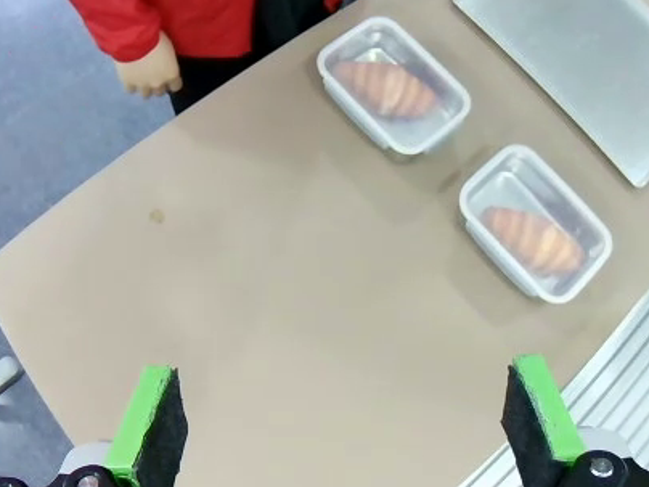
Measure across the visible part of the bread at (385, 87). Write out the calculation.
Real span ~ 13.3 cm
Endpoints: (345, 61), (426, 115)
Apparent span = sqrt((426 - 345)**2 + (115 - 61)**2) = 97 px
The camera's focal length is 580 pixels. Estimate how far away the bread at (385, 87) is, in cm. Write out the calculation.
Distance = focal length * real span / apparent span = 580 * 13.3 / 97 = 79.5 cm
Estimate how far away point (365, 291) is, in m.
0.708
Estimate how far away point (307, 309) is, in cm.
69.5
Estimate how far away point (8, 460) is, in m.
1.354
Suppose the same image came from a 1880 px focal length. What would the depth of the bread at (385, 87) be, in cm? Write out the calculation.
Distance = focal length * real span / apparent span = 1880 * 13.3 / 97 = 257.8 cm
